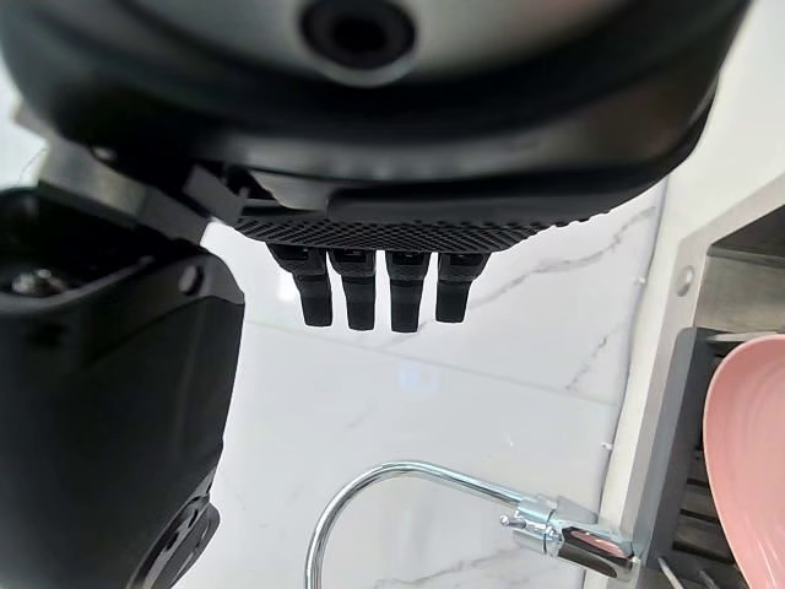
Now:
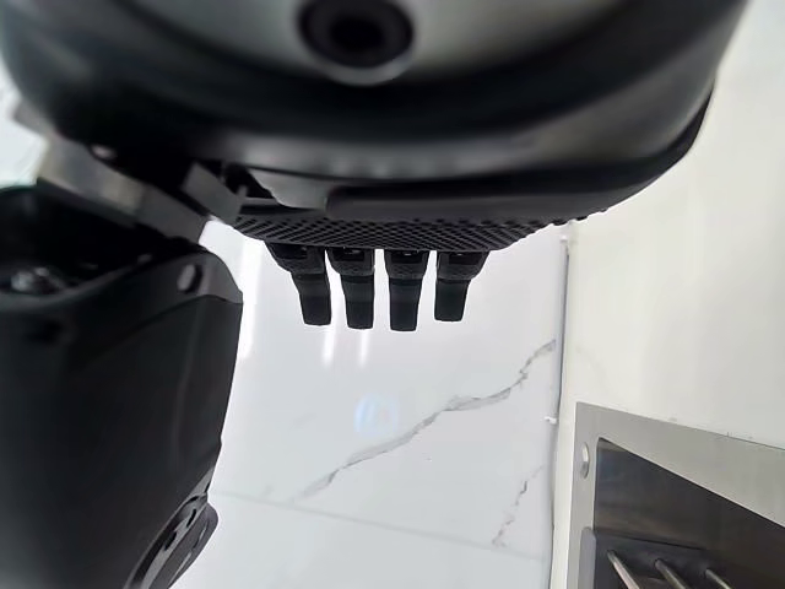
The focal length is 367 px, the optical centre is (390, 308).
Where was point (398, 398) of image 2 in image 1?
hidden
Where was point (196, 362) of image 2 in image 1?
on the gripper
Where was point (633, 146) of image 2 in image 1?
on the gripper
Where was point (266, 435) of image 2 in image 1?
hidden
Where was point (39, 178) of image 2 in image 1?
on the gripper
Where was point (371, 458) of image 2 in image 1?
hidden
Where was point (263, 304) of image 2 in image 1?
hidden
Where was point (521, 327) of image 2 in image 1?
hidden
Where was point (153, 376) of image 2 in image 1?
on the gripper
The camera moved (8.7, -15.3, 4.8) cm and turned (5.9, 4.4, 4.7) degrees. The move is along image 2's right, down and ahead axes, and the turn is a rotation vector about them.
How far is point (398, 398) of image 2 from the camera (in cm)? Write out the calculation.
Same point in image 1: hidden, so can't triangulate
Estimated depth ~ 46.0 cm
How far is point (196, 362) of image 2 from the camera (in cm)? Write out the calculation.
Same point in image 1: it moves with the camera, so can't triangulate
Estimated depth ~ 6.7 cm
